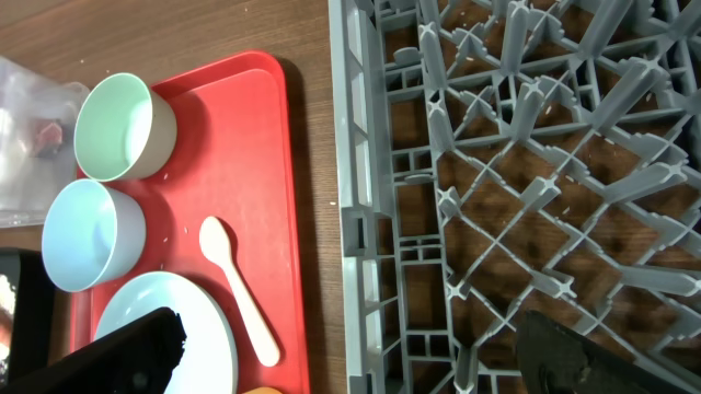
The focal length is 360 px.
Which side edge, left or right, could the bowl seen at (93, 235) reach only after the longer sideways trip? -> right
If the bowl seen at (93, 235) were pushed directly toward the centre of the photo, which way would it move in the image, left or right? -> right
